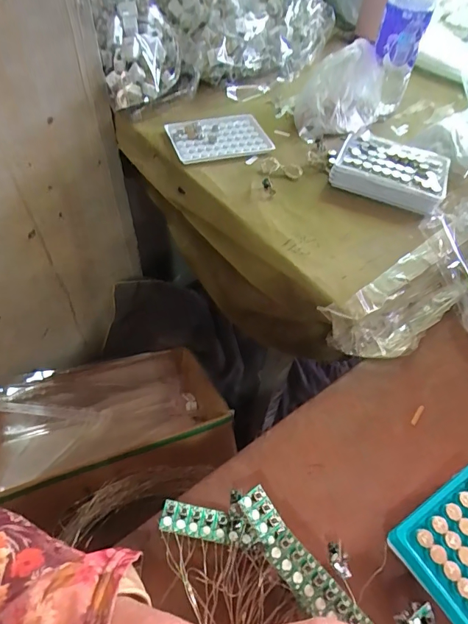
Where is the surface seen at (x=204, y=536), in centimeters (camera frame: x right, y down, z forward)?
(-2.0, 15.7, 28.9)

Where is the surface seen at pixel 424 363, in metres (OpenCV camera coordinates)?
(0.188, 0.051, 0.408)

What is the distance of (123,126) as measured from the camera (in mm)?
604

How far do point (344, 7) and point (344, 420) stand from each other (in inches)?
34.91

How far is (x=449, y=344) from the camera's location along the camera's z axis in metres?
0.430

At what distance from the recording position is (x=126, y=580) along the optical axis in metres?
0.250

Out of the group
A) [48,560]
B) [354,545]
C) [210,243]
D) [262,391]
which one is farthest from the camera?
[262,391]

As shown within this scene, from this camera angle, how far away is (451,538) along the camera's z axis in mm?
289

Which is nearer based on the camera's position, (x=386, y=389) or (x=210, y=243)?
(x=386, y=389)

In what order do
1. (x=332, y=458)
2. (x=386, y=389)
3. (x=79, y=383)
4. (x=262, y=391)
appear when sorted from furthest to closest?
(x=79, y=383) > (x=262, y=391) > (x=386, y=389) > (x=332, y=458)

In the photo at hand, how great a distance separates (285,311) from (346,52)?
38.3 centimetres

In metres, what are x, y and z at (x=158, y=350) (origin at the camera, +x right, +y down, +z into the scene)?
(-0.154, 0.079, 0.839)

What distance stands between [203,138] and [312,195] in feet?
0.570

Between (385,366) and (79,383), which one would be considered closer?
(385,366)

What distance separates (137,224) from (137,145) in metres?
0.593

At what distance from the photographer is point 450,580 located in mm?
278

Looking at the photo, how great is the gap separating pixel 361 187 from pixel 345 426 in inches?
11.24

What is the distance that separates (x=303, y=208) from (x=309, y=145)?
12.8 cm

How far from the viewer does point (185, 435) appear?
0.578 meters

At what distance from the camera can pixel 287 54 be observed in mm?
672

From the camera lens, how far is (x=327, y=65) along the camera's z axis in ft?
1.850

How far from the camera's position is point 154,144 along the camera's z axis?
594 millimetres

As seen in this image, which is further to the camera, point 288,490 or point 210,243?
point 210,243
